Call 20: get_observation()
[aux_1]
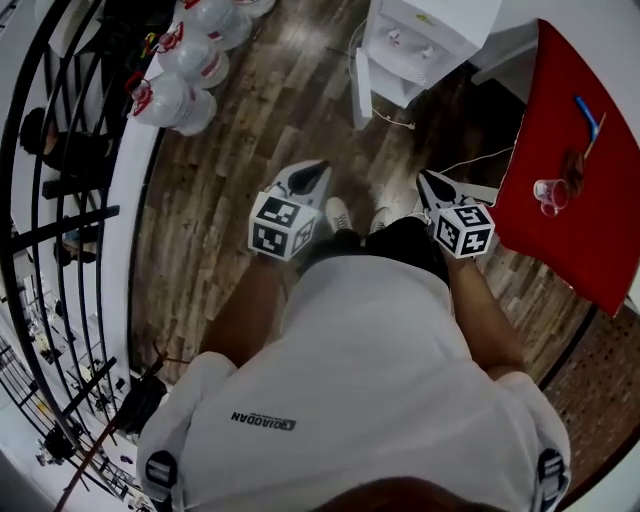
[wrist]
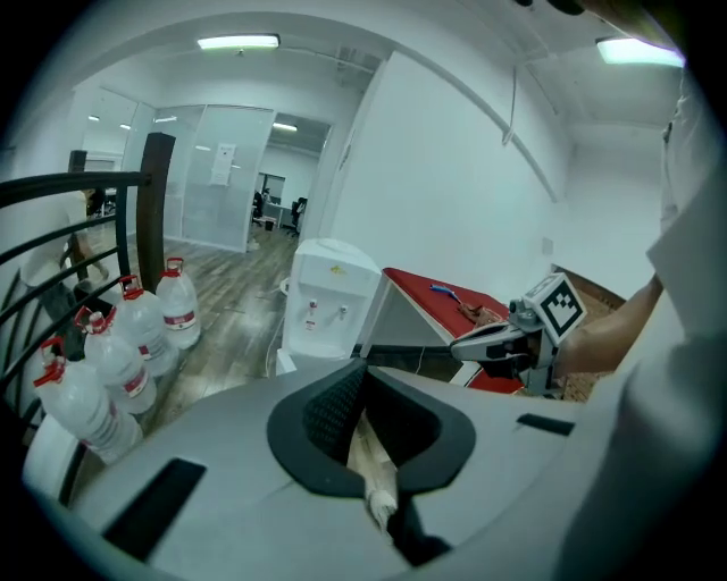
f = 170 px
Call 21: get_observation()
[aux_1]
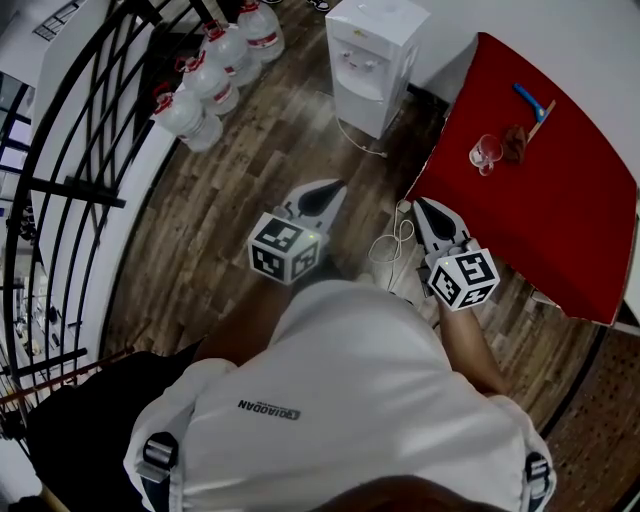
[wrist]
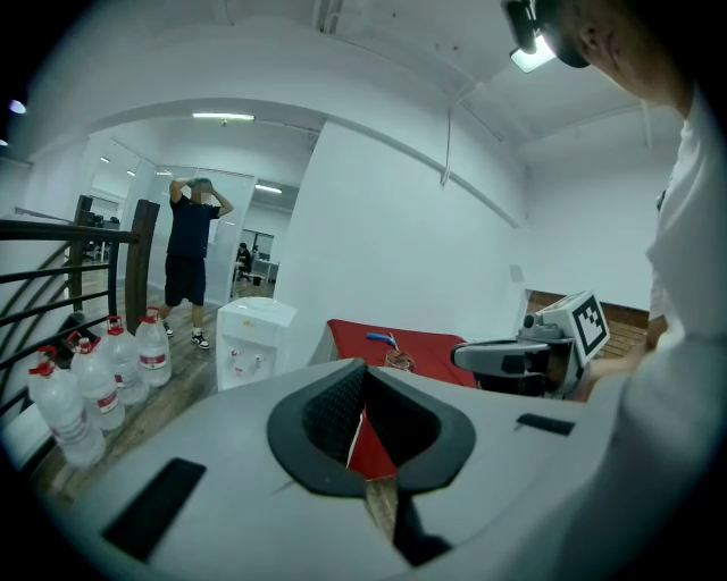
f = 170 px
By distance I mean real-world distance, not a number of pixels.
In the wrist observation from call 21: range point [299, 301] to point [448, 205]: 55.8 inches.
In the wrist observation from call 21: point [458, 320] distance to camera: 59.5 inches.
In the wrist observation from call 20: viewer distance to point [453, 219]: 41.9 inches.
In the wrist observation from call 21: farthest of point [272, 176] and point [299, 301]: Point [272, 176].
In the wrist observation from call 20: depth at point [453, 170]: 36.1 inches.
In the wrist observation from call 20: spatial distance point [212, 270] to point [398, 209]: 88.0 inches.
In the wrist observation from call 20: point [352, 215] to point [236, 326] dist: 47.3 inches.
